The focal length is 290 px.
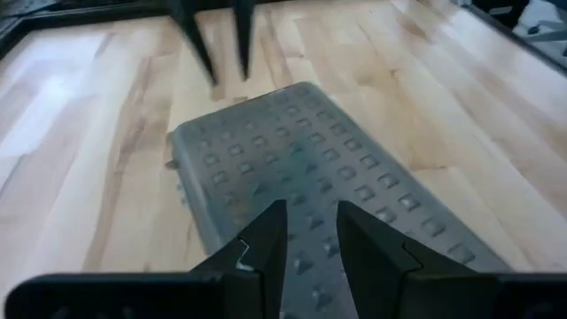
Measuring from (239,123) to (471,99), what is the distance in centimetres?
27.1

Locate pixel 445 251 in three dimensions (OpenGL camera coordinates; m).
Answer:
(0.079, -0.044, -0.141)

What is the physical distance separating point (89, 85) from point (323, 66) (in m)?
0.315

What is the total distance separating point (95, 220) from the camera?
240 mm

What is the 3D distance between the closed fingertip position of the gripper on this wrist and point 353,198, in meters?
0.064

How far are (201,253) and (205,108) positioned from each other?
0.179m

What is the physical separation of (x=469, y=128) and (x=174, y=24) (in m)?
0.490

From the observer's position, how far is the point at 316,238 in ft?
0.494

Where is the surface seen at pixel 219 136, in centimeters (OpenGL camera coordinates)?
(-4.8, 1.9, -20.6)

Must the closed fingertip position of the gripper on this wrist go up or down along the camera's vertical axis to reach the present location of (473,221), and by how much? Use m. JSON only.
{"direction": "down", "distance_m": 0.028}

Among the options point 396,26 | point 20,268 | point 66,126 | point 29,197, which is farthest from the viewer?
point 396,26

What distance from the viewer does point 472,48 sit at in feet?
1.296

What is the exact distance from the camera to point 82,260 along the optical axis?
217mm

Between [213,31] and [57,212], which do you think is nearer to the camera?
[57,212]

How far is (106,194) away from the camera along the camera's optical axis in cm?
25.6

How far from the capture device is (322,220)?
6.22 inches

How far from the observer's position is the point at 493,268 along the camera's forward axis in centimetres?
13.4

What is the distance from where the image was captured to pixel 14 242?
9.03 inches

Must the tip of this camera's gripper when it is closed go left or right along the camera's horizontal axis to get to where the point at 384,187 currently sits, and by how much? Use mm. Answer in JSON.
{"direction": "right", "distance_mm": 48}

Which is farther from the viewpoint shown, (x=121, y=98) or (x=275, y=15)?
(x=275, y=15)

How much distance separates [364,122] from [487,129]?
0.403ft

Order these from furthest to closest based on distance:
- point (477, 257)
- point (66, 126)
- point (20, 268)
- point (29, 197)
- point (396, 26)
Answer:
point (396, 26)
point (66, 126)
point (29, 197)
point (20, 268)
point (477, 257)

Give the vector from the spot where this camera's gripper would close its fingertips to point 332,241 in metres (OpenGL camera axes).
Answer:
(0.014, -0.022, -0.040)

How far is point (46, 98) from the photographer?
36.4 centimetres

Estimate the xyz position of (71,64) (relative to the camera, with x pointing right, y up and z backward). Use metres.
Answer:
(-0.321, 0.146, -0.423)

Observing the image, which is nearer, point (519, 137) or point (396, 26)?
point (519, 137)

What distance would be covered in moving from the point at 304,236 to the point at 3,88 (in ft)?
1.563
